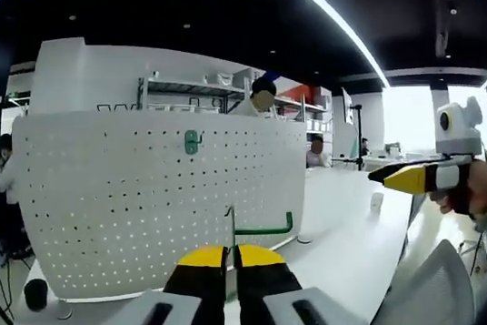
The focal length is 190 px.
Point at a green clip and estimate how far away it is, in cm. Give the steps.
Location: (192, 143)
Edges: (188, 154), (194, 130)
Size in pixels = √((194 - 188)² + (154 - 130)²) = 25 px
Actual size ≈ 4.5 cm
Distance from the camera = focal length × actual size / size in pixels = 190 × 4.5 / 25 = 34.2 cm
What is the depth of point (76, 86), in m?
1.900
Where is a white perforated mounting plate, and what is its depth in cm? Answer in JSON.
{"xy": [115, 197], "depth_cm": 27.6}
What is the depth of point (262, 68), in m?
3.761
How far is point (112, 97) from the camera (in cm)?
229.4
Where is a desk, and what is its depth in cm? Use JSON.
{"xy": [342, 251], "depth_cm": 43.4}
